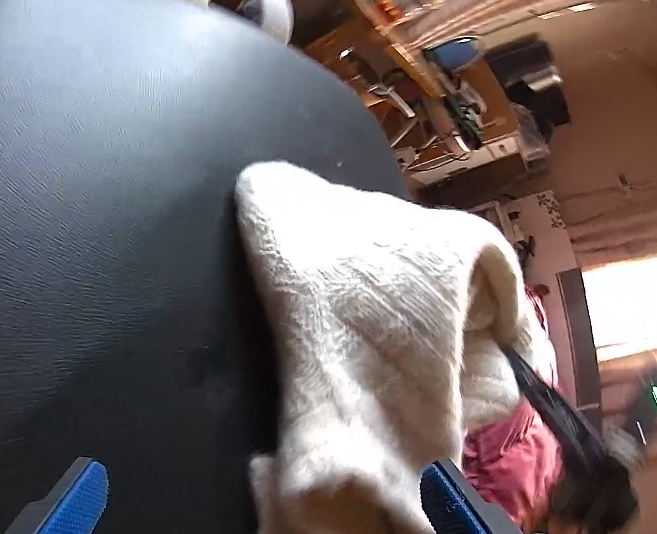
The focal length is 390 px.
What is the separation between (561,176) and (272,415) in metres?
2.678

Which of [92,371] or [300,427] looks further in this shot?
[300,427]

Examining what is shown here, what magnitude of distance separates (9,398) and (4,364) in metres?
0.013

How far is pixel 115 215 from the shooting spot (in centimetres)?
15.6

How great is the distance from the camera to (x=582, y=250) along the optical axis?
217.9 cm

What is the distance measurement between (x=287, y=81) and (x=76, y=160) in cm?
24.1

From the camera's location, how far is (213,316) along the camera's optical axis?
183mm

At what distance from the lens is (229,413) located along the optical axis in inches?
6.74

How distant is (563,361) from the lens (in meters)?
2.138

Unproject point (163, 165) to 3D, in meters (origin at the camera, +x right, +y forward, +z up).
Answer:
(-0.085, 0.188, 0.057)

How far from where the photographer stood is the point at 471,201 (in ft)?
7.685

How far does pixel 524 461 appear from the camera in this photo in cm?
72.9

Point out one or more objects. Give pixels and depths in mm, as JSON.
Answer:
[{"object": "cream sweater", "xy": [352, 358], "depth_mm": 178}, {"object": "black tabletop", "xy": [13, 189], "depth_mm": 117}]

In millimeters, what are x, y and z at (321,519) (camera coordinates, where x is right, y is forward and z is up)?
(1, 152, -117)

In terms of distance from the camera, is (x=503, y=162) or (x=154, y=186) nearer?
(x=154, y=186)

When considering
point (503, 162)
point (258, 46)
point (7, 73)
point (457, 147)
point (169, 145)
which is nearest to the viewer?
point (7, 73)

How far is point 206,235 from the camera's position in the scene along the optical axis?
197 millimetres

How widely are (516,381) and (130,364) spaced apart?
0.799 ft
